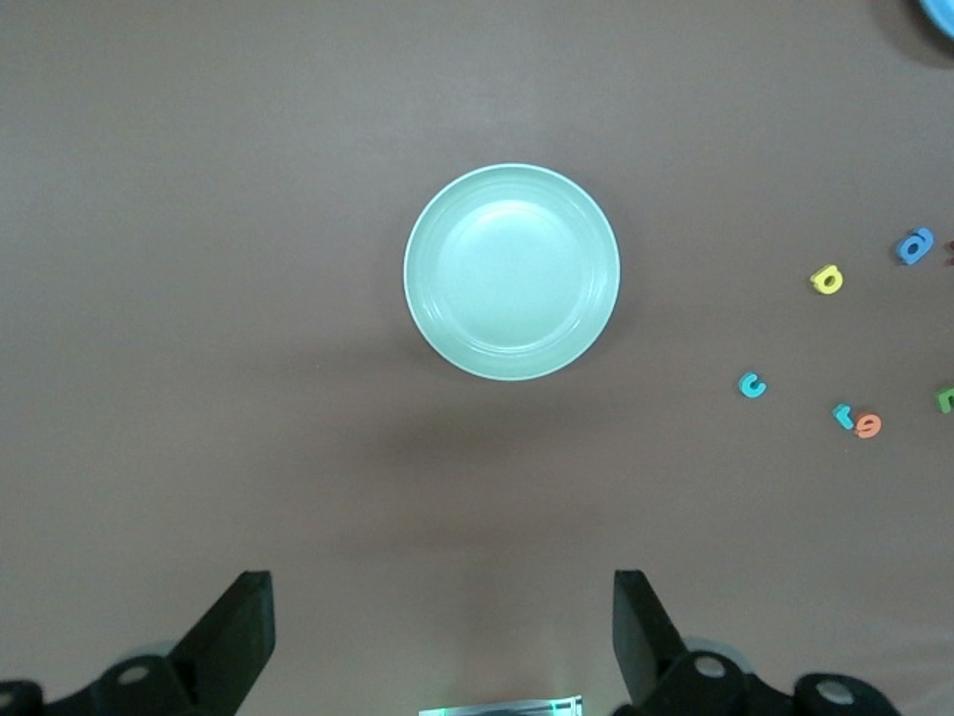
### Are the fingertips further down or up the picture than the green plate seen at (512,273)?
Down.

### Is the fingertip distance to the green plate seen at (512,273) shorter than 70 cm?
Yes.

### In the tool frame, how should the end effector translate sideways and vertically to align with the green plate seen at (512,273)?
Right 3.8 cm, up 11.4 cm.

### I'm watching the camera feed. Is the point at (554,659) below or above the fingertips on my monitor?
Below.

